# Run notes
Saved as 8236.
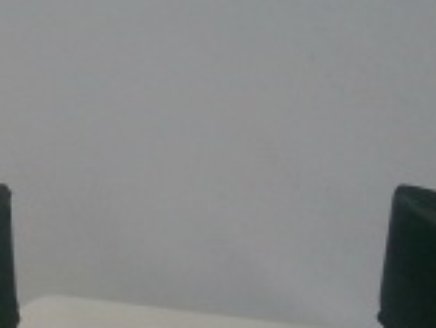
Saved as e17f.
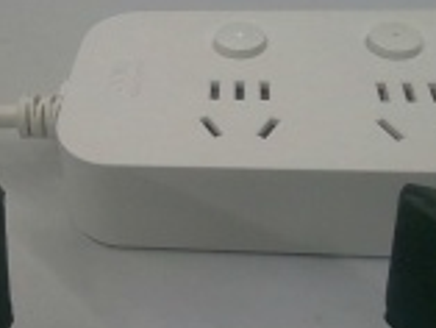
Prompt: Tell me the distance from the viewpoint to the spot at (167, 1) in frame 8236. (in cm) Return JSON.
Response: {"answer_cm": 33.7}

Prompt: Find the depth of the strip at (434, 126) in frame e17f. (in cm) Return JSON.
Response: {"answer_cm": 14.9}

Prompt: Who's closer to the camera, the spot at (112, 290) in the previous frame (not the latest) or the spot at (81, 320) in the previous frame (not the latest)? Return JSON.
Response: {"answer": "spot at (81, 320) in the previous frame (not the latest)"}

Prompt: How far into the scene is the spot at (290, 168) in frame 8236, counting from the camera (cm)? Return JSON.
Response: {"answer_cm": 27.1}

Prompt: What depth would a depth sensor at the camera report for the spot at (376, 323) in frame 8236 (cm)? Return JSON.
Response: {"answer_cm": 22.8}

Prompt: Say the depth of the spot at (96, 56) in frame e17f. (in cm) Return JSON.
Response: {"answer_cm": 16.8}

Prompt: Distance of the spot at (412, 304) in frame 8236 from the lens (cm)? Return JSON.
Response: {"answer_cm": 9.9}

